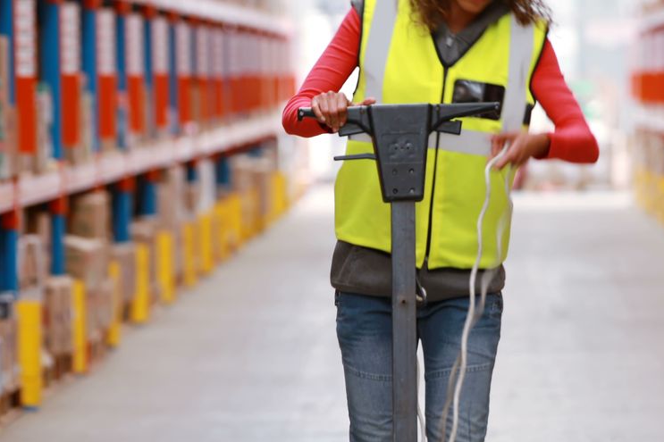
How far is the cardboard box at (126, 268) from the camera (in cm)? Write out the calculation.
Endpoints: (124, 242), (124, 304)
Actual size ≈ 36.8 cm
Size in the image = 304 - 242 = 62 px
Focal length ≈ 3130 px
Depth = focal length × actual size / size in the image = 3130 × 36.8 / 62 = 1857.8 cm
